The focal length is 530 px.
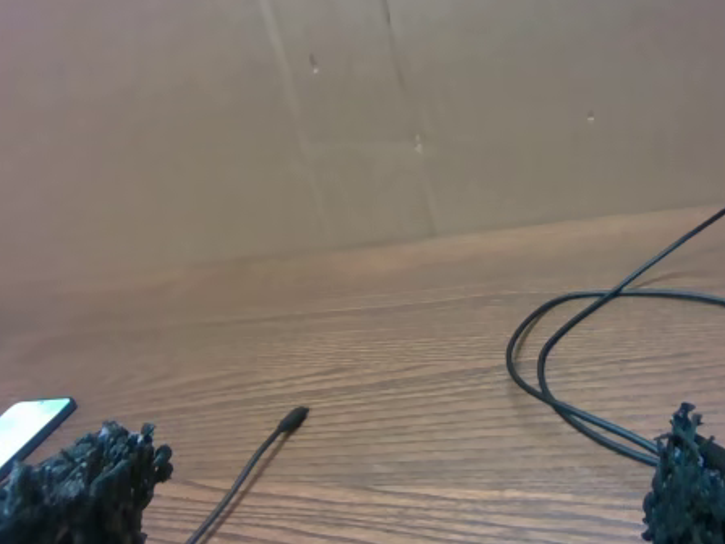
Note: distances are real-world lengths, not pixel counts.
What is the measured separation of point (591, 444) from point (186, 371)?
0.38 meters

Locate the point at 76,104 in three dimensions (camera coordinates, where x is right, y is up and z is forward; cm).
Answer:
(-38.3, 22.6, 73.5)

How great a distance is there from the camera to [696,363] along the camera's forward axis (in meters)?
0.34

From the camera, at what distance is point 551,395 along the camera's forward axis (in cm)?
35.3

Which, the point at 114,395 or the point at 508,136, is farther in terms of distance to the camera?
the point at 508,136

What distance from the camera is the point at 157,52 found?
26.10 inches

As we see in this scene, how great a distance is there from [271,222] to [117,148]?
0.24 m

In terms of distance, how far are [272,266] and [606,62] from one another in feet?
1.53

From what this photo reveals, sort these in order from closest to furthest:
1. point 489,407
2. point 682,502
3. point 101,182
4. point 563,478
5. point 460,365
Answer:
point 682,502, point 563,478, point 489,407, point 460,365, point 101,182

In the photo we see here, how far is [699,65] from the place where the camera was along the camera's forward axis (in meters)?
0.48

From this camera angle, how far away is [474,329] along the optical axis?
45.0 centimetres

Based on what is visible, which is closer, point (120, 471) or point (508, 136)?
point (120, 471)

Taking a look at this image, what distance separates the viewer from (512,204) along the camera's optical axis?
23.88 inches

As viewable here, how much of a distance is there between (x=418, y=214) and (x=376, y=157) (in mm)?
86

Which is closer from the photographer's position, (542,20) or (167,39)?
(542,20)

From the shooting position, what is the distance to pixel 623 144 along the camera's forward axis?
536 mm

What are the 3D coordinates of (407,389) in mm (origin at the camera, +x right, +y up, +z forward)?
(35, -90, 405)

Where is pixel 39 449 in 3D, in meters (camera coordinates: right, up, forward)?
(-0.274, -0.151, 0.474)

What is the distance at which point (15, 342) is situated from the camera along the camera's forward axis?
717mm

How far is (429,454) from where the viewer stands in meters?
0.34

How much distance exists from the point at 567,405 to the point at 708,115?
365 mm

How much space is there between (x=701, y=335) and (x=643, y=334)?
3.9 centimetres

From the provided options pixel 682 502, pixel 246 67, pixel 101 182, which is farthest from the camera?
pixel 101 182
